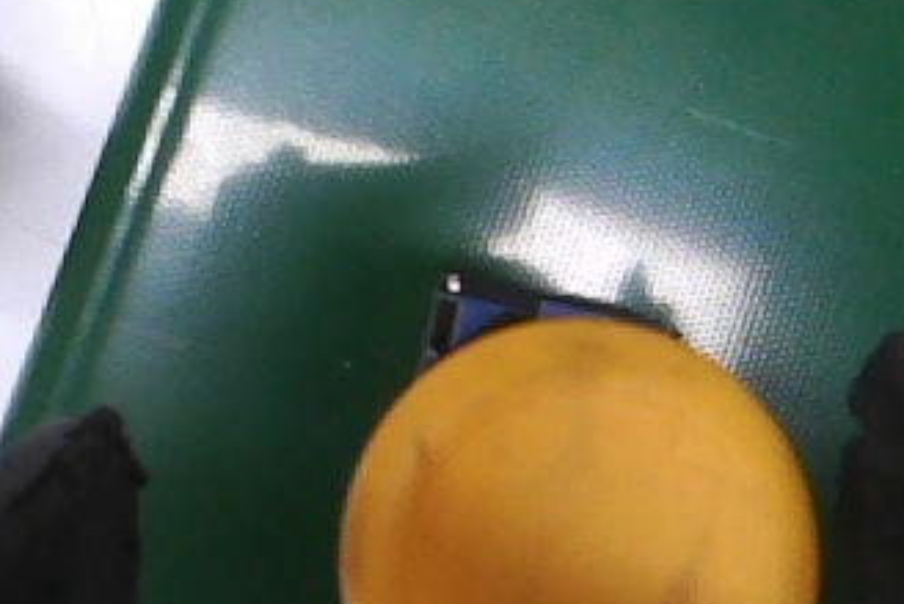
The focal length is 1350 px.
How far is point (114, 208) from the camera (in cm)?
17.8
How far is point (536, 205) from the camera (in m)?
0.180
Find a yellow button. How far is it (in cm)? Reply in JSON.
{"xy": [582, 536], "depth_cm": 12.0}
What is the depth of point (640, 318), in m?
0.180
